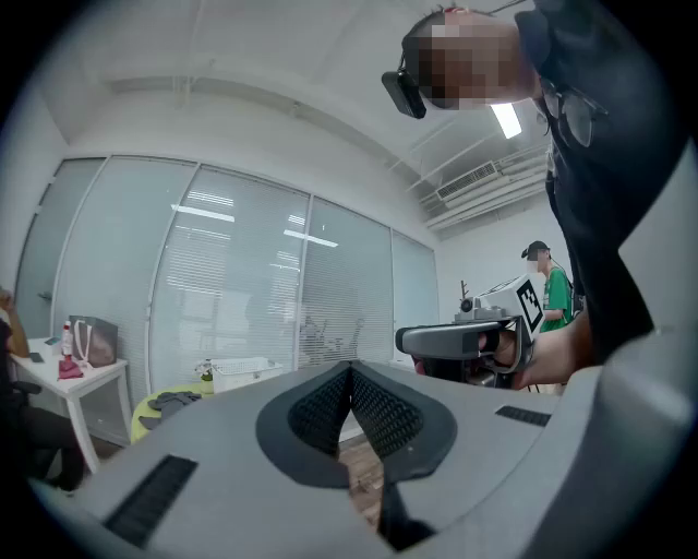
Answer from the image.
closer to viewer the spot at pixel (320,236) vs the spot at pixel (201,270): spot at pixel (201,270)
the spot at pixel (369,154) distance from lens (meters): 2.18
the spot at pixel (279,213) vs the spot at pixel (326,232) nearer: spot at pixel (279,213)
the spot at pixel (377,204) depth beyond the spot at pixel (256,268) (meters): 0.89
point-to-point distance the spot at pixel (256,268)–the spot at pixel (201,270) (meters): 0.42
